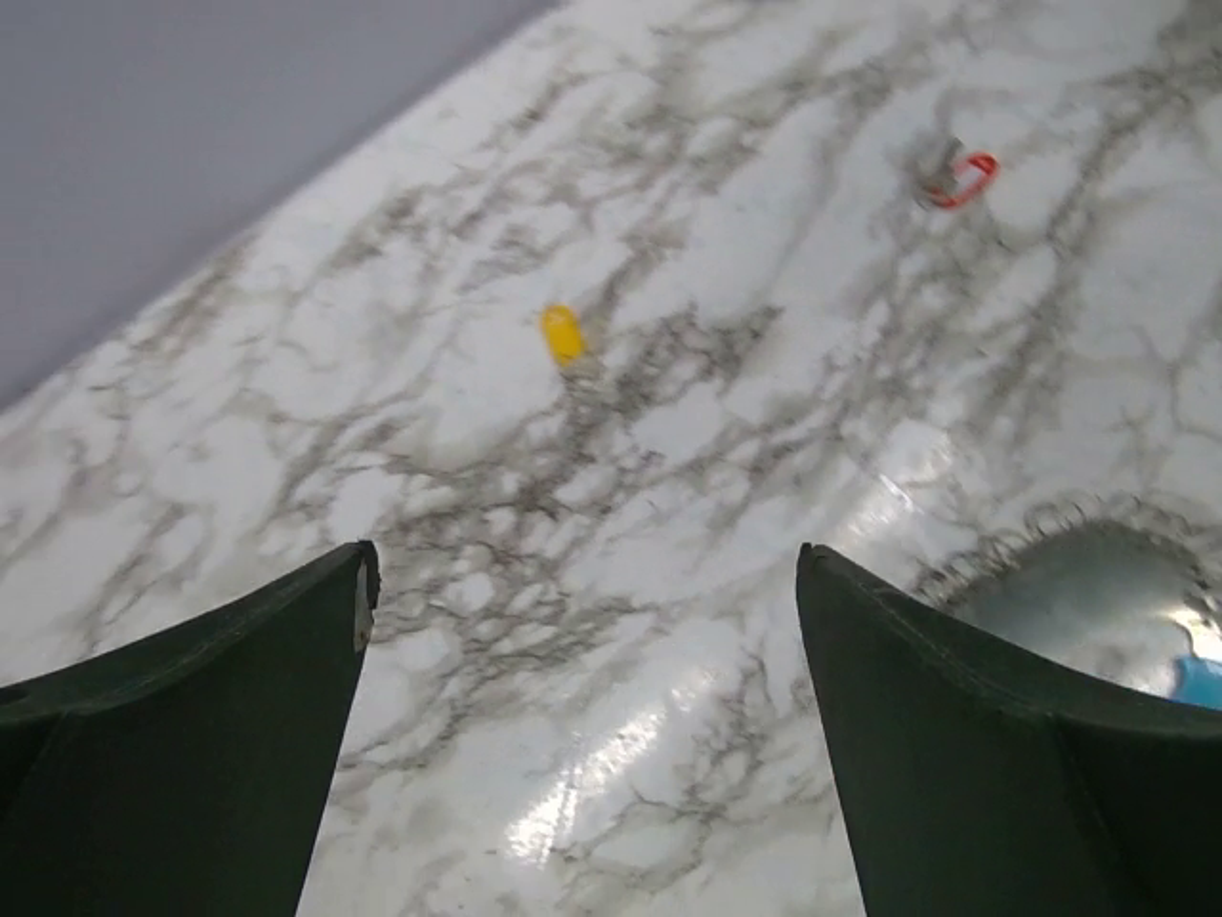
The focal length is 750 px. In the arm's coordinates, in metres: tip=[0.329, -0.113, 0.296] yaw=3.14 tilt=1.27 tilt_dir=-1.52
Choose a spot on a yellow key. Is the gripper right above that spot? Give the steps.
Yellow key: at (562, 329)
Spot straight below the gripper: (698, 696)
Offset right in the image ≈ -0.077 m
Offset up in the image ≈ 0.232 m
Image right, in the arm's axes = (cos(yaw), sin(yaw)) = (cos(3.14), sin(3.14)) = (-1.000, 0.002)
Image up, in the arm's axes = (-sin(yaw), cos(yaw)) = (-0.002, -1.000)
Move = offset right × image right + offset up × image up = -0.077 × (-1.000, 0.002) + 0.232 × (-0.002, -1.000) = (0.077, -0.232) m
Target = tip + move = (0.329, -0.113) + (0.077, -0.232) = (0.406, -0.345) m
Length of the move = √(0.077² + (-0.232)²) = 0.244 m
Lined up (within 0.02 m)? 0.244 ≥ 0.02, so no
